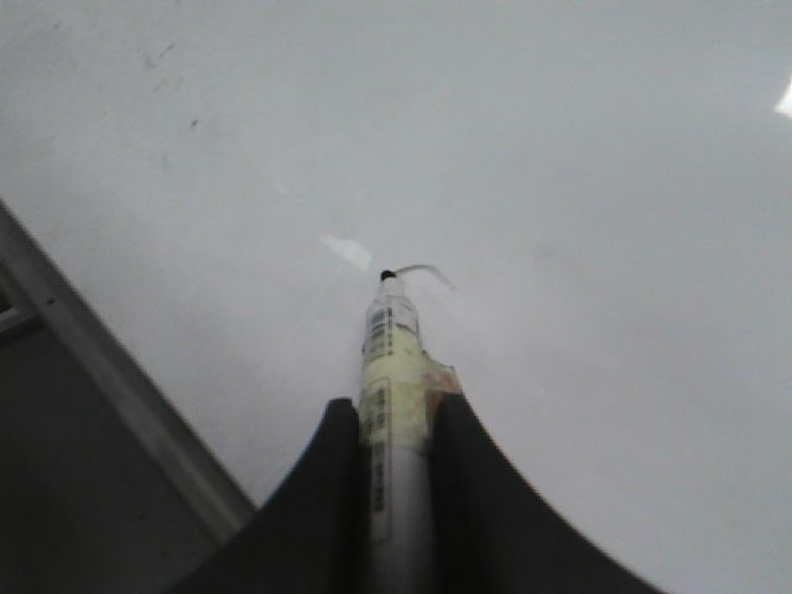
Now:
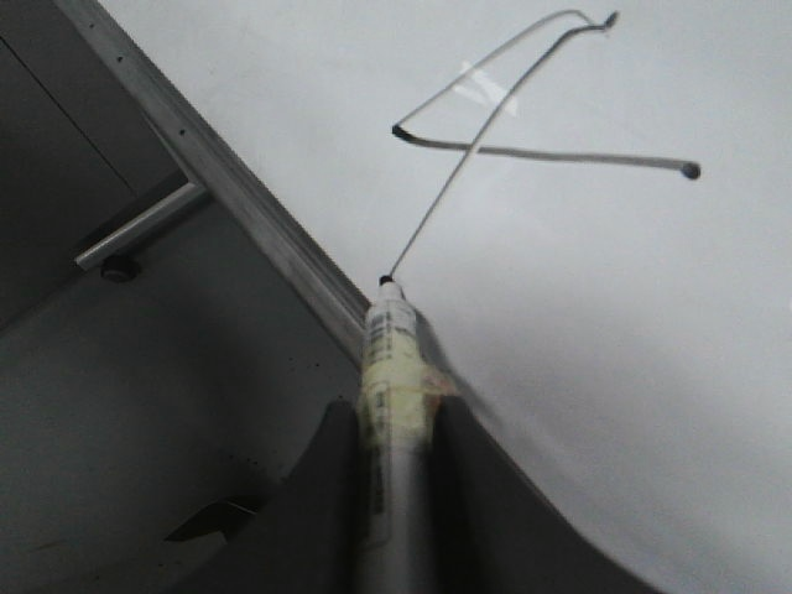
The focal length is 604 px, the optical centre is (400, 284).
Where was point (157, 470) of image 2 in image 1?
out of view
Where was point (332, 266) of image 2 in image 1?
[203, 448]
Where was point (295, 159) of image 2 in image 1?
[173, 340]
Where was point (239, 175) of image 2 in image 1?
[110, 349]
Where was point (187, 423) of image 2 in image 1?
out of view
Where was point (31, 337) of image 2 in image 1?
out of view
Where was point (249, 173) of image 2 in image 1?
[121, 349]
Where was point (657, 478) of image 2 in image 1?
out of view
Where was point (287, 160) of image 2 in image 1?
[165, 340]
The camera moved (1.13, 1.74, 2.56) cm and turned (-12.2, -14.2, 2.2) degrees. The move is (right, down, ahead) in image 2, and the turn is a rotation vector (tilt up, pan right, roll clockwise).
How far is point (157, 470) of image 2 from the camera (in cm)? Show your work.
Match in image 1: out of view, so can't triangulate
Depth by eye: about 114.9 cm
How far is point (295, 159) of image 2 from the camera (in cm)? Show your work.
Match in image 1: (173, 340)
Lens distortion: small
Without the rotation = (173, 340) rotated by (12.2, 14.2, -2.2) degrees = (332, 216)
Shift in y = 216 - 159 = 57 px
Pixels from centre = 216 - 284 = -68 px
Depth = (focal length * move down - pixels from centre * move ahead) / shift = (604 * 1.74 - (-68) * 2.56) / 57 = (1050.96 - (-174.08)) / 57 = 1225.04 / 57 = 21.5 cm
